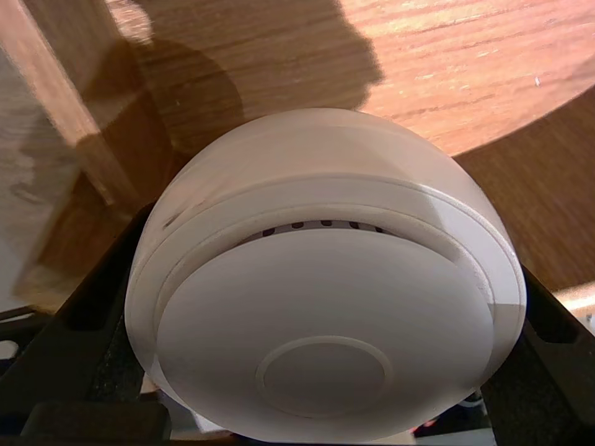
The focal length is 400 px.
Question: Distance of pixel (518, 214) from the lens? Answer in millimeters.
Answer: 202 mm or so.

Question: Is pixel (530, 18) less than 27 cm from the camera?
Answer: yes

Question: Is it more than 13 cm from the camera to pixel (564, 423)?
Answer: no

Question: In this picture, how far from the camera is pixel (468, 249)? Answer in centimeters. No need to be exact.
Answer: Looks like 7 cm.

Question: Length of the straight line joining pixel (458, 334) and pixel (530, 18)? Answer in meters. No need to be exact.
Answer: 0.18 m or so.

